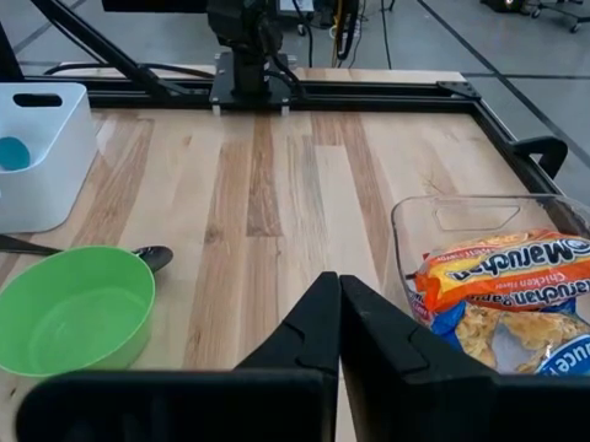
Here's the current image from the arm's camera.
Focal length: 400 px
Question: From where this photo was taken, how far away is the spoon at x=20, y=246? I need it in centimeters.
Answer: Somewhere near 40.5 centimeters.

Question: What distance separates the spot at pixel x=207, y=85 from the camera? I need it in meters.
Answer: 0.659 meters.

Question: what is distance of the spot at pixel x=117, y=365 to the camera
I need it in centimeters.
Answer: About 29.8 centimeters from the camera.

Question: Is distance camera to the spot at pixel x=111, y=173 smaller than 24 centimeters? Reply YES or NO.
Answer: NO

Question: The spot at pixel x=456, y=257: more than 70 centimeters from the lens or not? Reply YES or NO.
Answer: NO

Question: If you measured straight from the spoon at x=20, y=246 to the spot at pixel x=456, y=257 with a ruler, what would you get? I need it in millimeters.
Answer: ~412 millimeters

